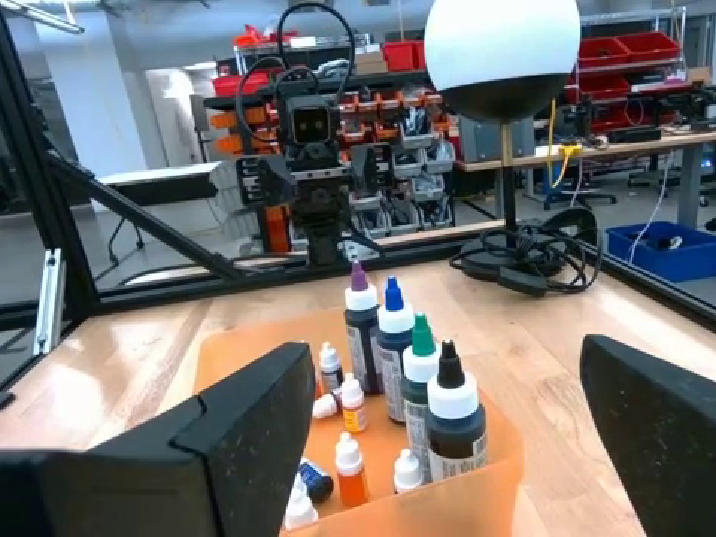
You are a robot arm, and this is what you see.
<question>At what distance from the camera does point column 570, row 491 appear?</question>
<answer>29.6 cm</answer>
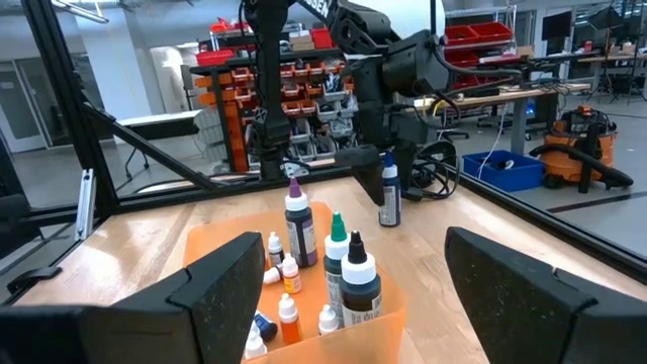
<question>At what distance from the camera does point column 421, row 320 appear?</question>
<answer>32.6 cm</answer>
